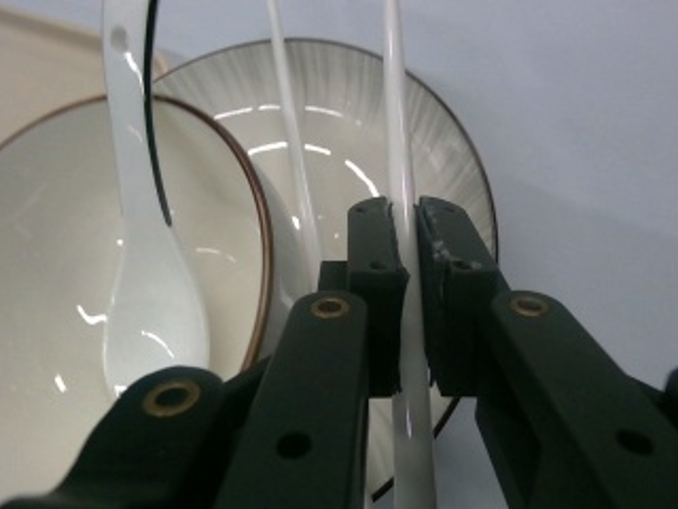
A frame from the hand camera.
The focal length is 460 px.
Q1. Is the spoon located at (147, 287) out past 0.2 meters from the camera?
Options: No | Yes
A1. No

Q2. Estimate how far from the lens point (630, 194) is.
Options: 0.152 meters | 0.225 meters
A2. 0.152 meters

Q3. I want to know how far point (225, 338) is from the camera.
Options: 0.232 meters | 0.345 meters | 0.513 meters | 0.156 meters
A3. 0.156 meters

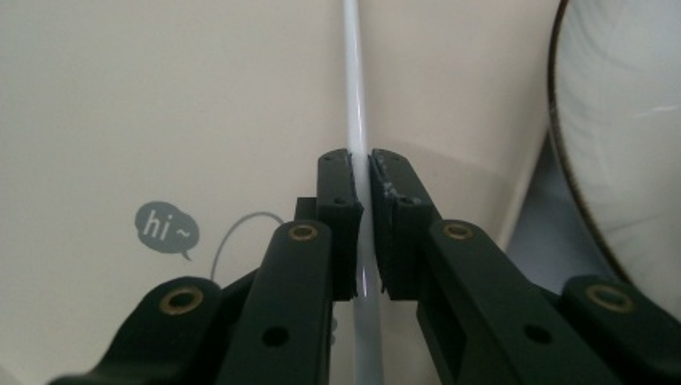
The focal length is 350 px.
Q4. Is the tray located at (163, 105) out past 0.06 meters from the camera?
Options: No | Yes
A4. Yes

Q5. Estimate how far from the lens the chopstick located at (354, 82) is.
Options: 0.123 meters | 0.249 meters
A5. 0.123 meters

Q6. I want to know how far point (546, 166) is from the camera.
Options: 0.477 meters | 0.046 meters | 0.218 meters | 0.100 meters
A6. 0.100 meters

